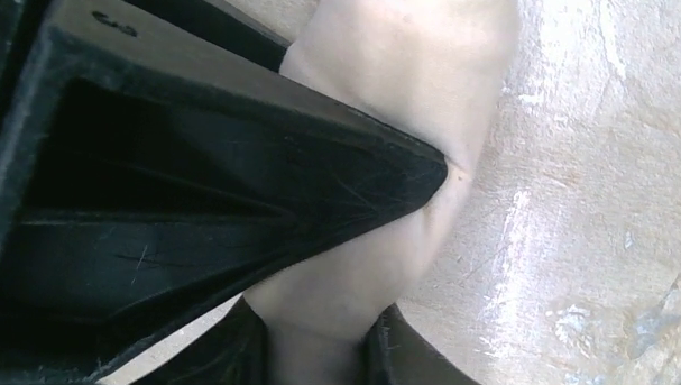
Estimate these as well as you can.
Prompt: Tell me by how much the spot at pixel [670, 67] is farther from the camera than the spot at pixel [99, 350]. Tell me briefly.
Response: Depth difference is 3.8 cm.

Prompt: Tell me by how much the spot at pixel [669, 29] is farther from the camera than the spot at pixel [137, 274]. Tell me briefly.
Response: Depth difference is 3.7 cm.

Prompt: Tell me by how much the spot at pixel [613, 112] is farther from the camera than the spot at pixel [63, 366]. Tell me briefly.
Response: Depth difference is 4.6 cm.

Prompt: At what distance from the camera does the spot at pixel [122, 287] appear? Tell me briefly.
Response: Looks like 9.0 cm.

